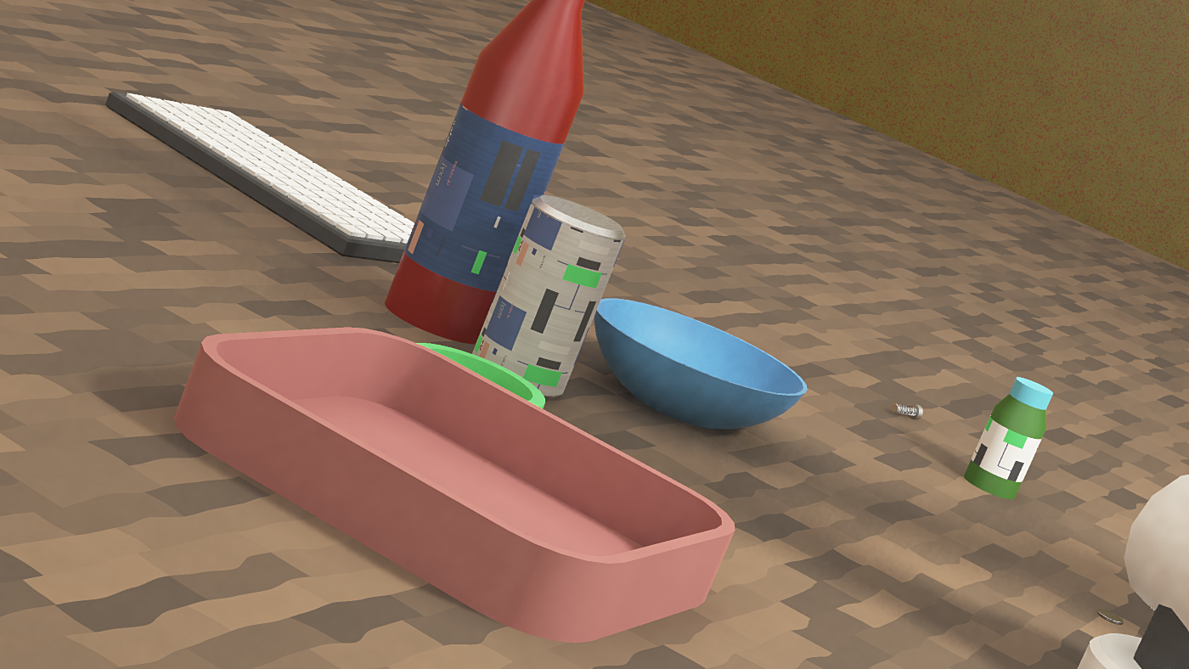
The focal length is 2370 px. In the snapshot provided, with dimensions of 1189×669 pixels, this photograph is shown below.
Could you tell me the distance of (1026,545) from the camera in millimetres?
1687

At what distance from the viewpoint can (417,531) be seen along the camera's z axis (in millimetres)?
1155

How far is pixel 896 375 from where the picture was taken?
2.097 m

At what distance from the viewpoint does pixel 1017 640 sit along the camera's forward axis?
57.09 inches

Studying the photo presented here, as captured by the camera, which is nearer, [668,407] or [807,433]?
[668,407]

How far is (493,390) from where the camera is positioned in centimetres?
137.0

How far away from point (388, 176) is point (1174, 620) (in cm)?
93.7

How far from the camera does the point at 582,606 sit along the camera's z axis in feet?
3.756

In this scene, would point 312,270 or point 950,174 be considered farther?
point 950,174

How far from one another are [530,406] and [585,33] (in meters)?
2.492

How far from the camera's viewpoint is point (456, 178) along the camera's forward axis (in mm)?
1595

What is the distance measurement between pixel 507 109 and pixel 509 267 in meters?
0.110

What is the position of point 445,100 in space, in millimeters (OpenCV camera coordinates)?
(-163, -257, 2596)

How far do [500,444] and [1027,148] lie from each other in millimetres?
2761

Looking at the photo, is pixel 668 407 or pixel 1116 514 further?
pixel 1116 514

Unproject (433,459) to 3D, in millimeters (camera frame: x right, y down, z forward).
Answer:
(-91, 71, 1334)

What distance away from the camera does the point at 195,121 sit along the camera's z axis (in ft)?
6.208

